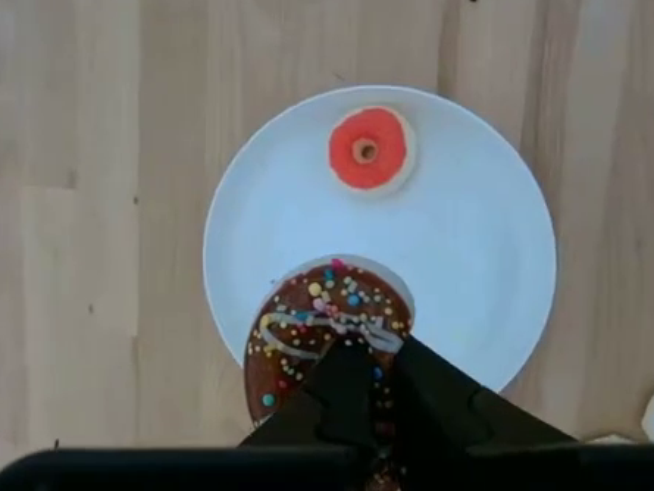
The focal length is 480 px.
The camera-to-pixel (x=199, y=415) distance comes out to 33.6 centimetres.
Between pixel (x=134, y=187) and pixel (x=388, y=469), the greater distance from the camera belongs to pixel (x=134, y=187).
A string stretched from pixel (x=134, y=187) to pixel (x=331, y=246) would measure 14.0 centimetres.
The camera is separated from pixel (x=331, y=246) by 28.6 centimetres.
